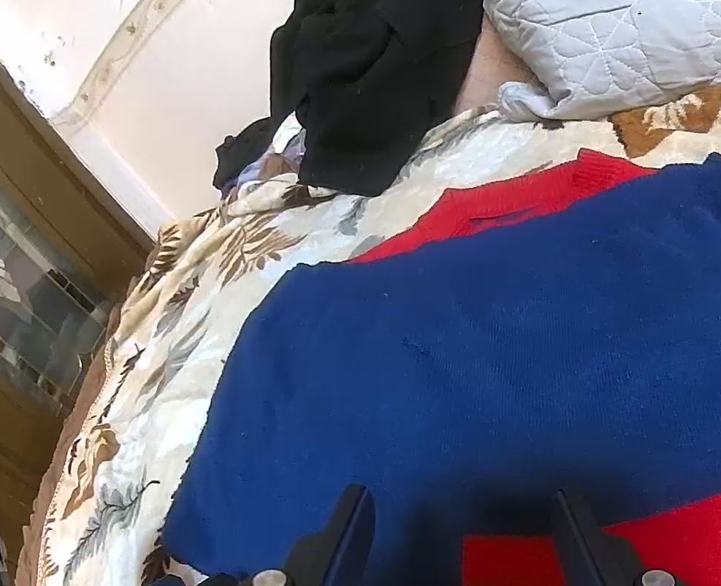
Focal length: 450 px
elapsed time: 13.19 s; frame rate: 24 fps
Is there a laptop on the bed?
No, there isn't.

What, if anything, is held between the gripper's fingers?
Nothing appears to be held; the gripper's fingers are apart.

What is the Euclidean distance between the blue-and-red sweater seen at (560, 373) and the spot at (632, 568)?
0.111m

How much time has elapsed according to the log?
The elapsed time is 13.19 s.

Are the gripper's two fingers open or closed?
They are open.

